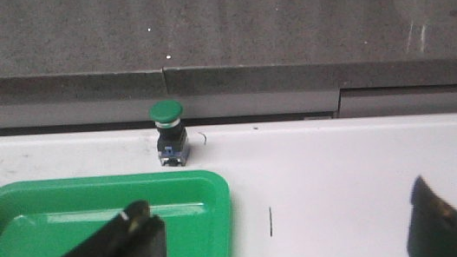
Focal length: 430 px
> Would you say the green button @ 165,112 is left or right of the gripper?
left
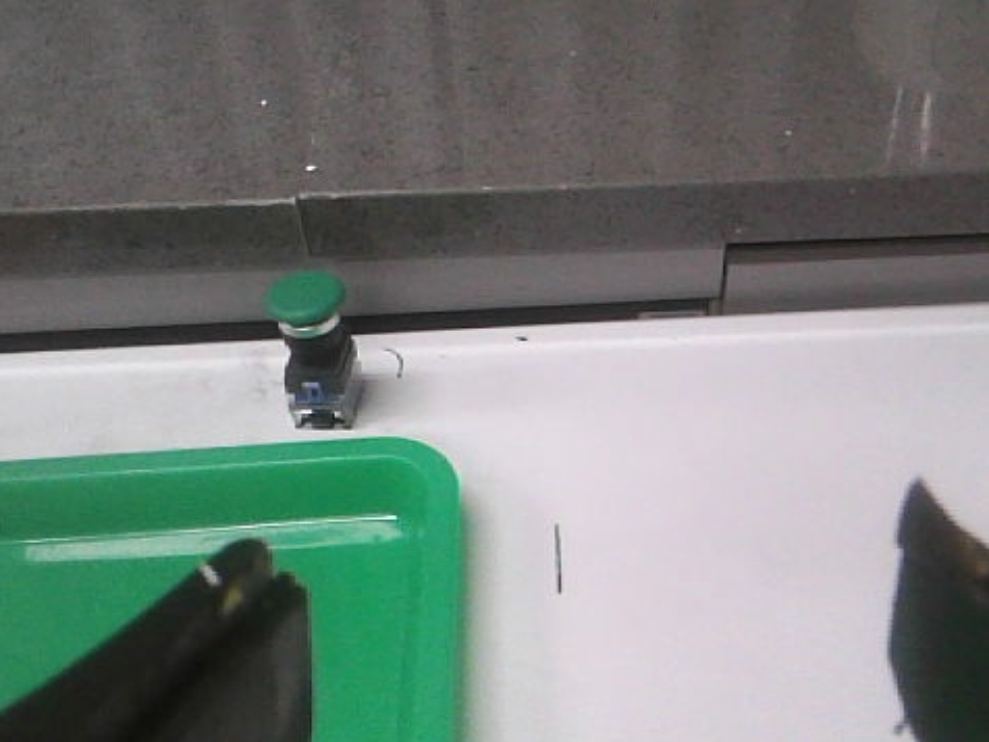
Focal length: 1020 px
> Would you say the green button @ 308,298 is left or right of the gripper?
left
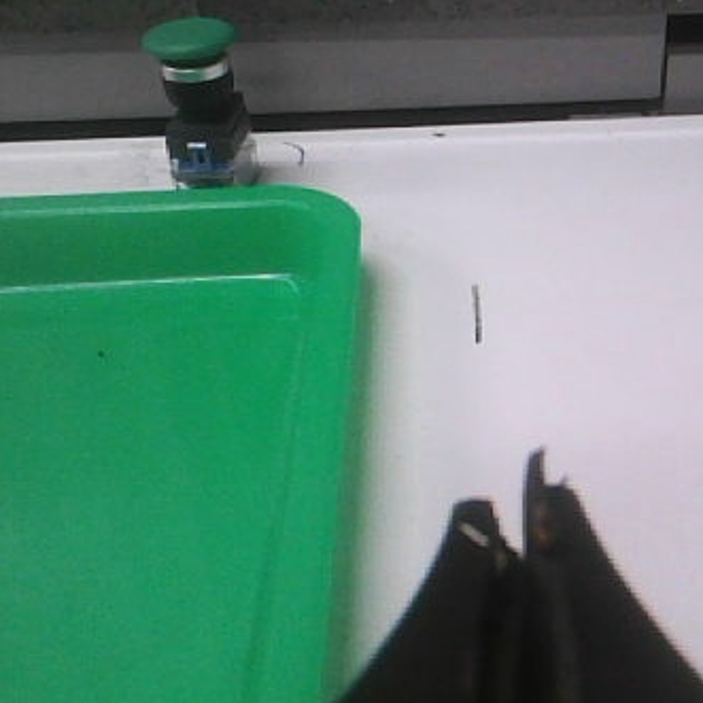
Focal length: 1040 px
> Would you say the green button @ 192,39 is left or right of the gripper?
left
